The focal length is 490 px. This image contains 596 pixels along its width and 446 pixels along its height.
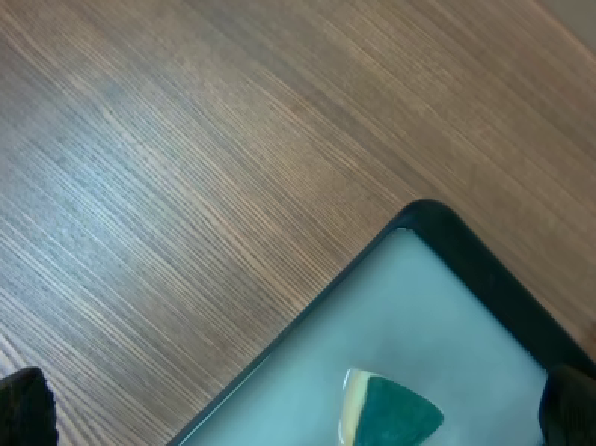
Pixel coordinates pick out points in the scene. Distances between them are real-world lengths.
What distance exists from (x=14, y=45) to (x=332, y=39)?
225 millimetres

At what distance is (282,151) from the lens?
343 mm

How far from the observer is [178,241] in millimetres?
305

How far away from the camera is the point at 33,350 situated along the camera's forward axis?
267 mm

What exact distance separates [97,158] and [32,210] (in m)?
0.049

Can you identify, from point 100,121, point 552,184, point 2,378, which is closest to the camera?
point 2,378

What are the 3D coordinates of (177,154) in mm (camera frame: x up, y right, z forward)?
(45, -79, 322)

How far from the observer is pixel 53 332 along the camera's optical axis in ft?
0.892

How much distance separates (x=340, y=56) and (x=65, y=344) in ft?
0.915

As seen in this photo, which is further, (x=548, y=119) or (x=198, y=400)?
(x=548, y=119)

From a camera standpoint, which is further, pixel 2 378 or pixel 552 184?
pixel 552 184

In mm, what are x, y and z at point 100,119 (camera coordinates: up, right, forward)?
(67, -128, 315)

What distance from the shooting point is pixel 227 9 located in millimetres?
367

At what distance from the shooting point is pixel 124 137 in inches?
12.45

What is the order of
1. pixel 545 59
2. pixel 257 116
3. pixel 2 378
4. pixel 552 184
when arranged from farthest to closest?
1. pixel 545 59
2. pixel 552 184
3. pixel 257 116
4. pixel 2 378

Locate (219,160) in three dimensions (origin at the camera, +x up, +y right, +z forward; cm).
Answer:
(4.2, -5.3, 32.8)

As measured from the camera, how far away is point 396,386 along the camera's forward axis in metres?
0.278

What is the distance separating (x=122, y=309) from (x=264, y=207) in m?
0.109

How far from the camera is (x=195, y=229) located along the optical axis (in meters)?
0.310

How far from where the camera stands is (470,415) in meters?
0.316

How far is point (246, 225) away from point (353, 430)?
14.0 centimetres

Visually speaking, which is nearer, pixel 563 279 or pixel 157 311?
pixel 157 311

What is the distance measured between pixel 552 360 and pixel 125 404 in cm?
27.3
